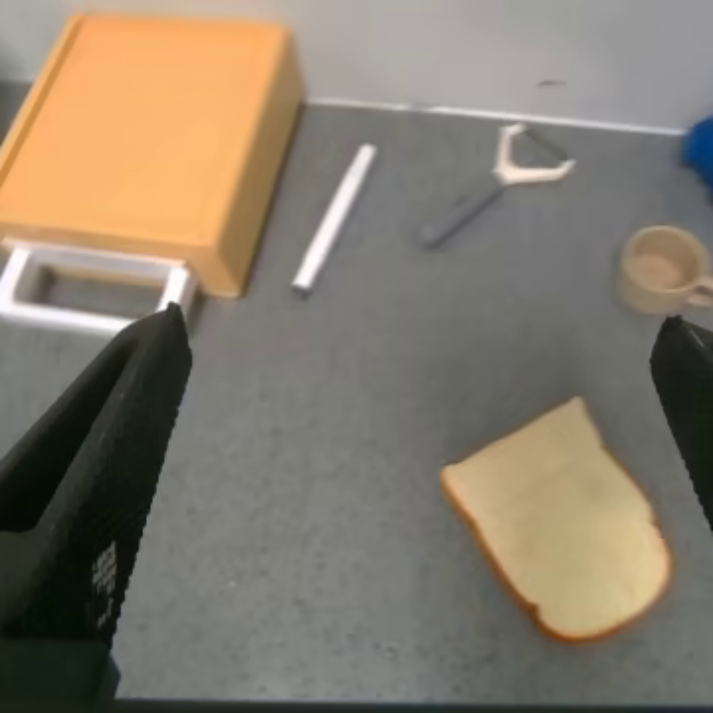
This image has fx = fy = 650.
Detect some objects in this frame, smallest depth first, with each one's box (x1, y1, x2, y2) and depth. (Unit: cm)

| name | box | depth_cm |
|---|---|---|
| bread slice | [442, 398, 671, 642] | 40.0 |
| vegetable peeler | [418, 123, 574, 250] | 49.6 |
| white marker | [291, 145, 376, 297] | 51.1 |

